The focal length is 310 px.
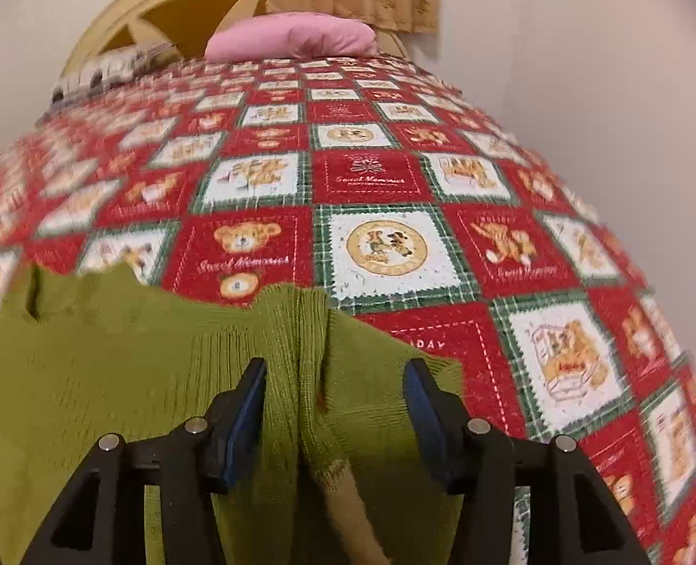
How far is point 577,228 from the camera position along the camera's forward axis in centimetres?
24.5

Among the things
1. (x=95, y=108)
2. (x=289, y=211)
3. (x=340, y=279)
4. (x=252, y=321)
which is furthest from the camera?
(x=95, y=108)

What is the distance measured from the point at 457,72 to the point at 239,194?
1.634m

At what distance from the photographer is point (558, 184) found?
31.6cm

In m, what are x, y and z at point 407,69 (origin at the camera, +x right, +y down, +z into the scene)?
(0.184, -0.631, 0.761)

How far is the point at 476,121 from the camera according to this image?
43.1 cm

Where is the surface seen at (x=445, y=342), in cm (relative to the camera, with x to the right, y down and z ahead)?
(4.9, 3.0, 15.0)

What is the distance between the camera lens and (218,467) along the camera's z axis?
0.060 m

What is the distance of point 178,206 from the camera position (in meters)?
0.214

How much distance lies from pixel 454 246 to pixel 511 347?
79 mm

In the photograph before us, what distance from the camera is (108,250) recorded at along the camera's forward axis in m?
0.179

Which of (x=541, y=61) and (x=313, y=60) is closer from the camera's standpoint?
(x=313, y=60)

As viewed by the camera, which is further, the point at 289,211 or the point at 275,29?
the point at 275,29

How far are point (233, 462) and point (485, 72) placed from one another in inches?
73.41

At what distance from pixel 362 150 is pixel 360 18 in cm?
123.1

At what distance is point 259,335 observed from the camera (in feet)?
0.441

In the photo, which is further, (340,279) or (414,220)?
(414,220)

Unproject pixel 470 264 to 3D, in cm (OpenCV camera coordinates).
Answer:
(7.8, -1.1, 18.8)

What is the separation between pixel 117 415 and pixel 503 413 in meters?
0.178

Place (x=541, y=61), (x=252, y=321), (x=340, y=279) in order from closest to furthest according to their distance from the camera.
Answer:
1. (x=252, y=321)
2. (x=340, y=279)
3. (x=541, y=61)

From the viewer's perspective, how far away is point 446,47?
119.1cm

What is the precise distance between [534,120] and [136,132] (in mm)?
1667

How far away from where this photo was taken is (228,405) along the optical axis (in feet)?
0.265
